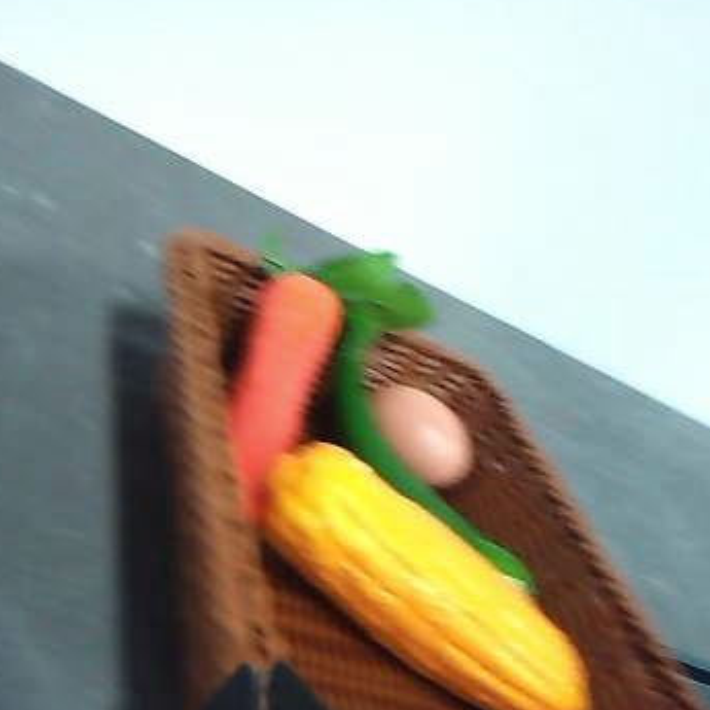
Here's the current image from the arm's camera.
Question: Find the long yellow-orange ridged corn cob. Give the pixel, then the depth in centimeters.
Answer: 424,579, 31.4cm

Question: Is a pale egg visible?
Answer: Yep

